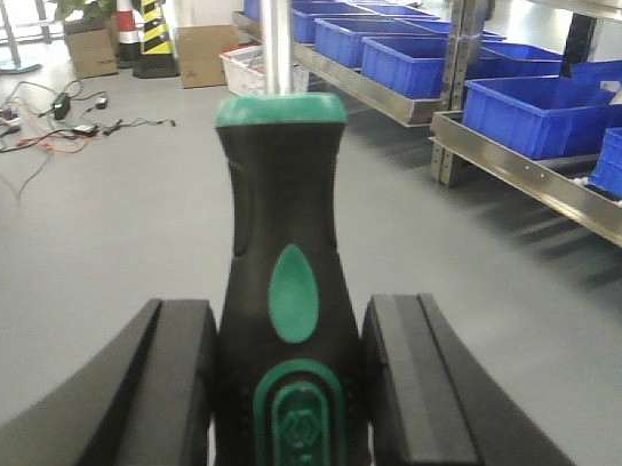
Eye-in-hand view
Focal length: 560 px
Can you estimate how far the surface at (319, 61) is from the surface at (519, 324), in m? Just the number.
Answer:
1.56
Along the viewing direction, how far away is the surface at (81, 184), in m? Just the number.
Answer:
2.36
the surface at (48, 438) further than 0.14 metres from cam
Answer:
no
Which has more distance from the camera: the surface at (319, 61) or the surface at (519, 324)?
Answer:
surface at (319, 61)
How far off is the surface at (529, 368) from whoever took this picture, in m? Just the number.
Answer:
1.52
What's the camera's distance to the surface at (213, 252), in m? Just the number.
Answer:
1.95
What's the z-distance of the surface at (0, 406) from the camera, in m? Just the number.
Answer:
1.41
